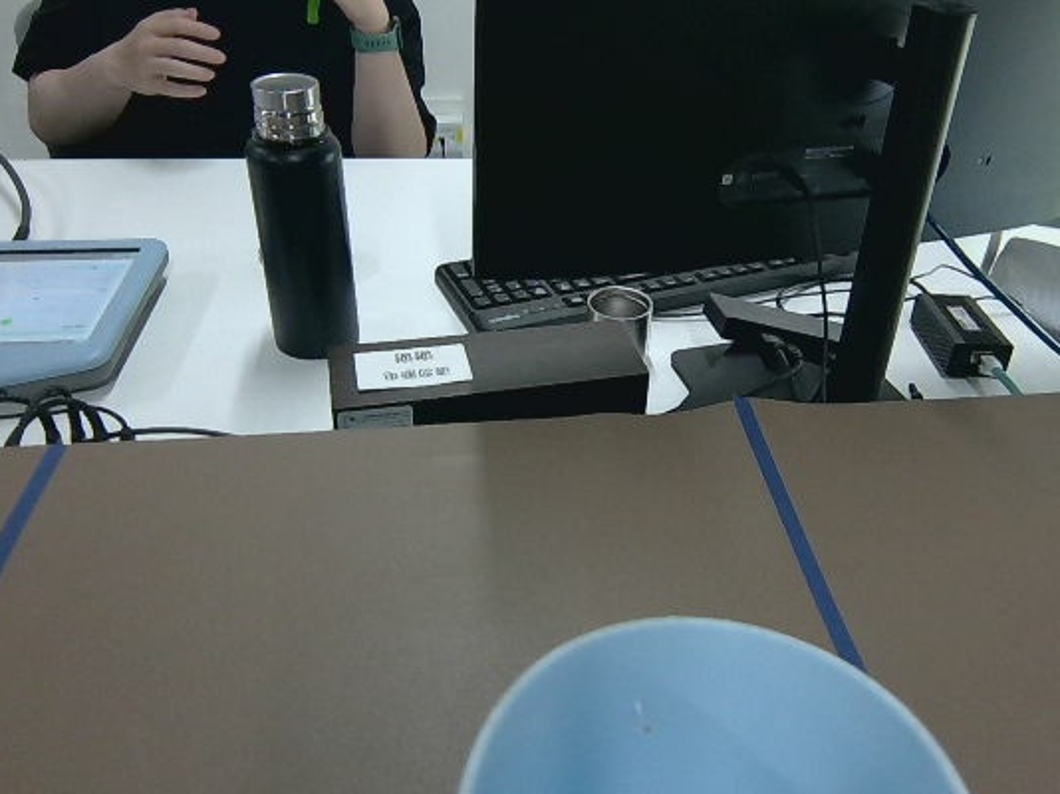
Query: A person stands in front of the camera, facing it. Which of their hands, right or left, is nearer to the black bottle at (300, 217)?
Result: right
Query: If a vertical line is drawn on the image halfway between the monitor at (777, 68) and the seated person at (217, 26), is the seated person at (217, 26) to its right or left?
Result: left
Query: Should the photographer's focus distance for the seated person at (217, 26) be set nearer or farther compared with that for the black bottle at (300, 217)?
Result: farther
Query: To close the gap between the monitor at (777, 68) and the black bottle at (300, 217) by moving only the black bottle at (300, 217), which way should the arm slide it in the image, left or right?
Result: right
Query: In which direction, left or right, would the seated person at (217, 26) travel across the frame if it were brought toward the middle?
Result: right
